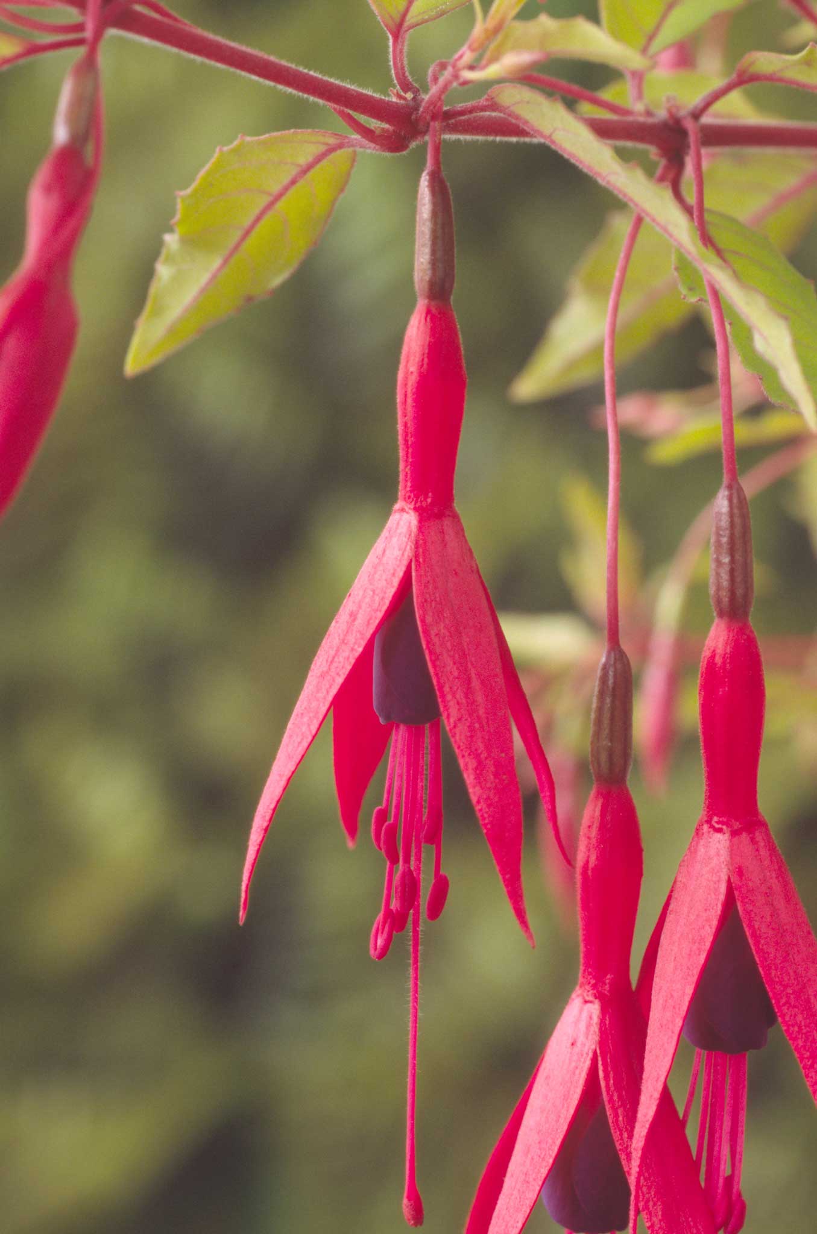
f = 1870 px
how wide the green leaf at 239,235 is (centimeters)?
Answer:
0.7 cm.
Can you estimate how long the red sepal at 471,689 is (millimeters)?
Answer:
22 mm.
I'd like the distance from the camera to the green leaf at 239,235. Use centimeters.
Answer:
10.9 cm.
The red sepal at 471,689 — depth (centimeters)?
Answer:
9.3 cm.
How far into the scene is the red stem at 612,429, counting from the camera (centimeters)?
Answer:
10.7 cm.
